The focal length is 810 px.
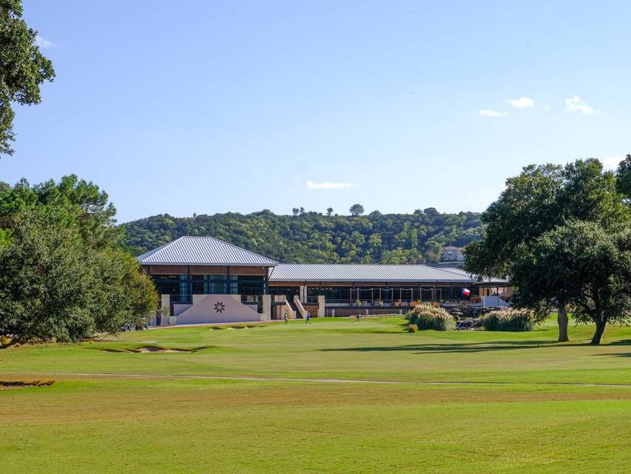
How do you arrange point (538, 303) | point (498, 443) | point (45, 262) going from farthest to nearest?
point (538, 303), point (45, 262), point (498, 443)

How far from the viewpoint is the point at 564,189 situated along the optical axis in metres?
59.1

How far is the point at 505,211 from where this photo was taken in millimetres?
60492

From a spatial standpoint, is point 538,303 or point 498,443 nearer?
point 498,443

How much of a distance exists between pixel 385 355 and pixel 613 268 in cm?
1628

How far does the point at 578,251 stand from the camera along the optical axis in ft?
168

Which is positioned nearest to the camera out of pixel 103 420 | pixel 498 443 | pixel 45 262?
pixel 498 443

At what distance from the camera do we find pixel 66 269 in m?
33.6

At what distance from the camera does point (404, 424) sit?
57.1 ft

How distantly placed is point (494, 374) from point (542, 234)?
82.4 ft

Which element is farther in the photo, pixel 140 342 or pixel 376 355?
pixel 140 342

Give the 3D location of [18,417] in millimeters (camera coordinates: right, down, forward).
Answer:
(-8008, 4863, 22025)

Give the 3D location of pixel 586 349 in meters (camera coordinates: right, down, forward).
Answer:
(15.05, 6.26, 45.08)

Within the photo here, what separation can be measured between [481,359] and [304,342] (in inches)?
891

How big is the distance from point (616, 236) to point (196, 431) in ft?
134

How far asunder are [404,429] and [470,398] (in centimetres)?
639

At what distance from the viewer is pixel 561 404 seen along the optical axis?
19533 mm

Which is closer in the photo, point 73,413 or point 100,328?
point 73,413

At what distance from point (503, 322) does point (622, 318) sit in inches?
1016

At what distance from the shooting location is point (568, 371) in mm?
30827

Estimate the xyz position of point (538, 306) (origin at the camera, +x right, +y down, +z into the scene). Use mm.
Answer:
(14723, 4622, 53771)

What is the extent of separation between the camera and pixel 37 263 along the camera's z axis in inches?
1316

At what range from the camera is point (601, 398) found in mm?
21213
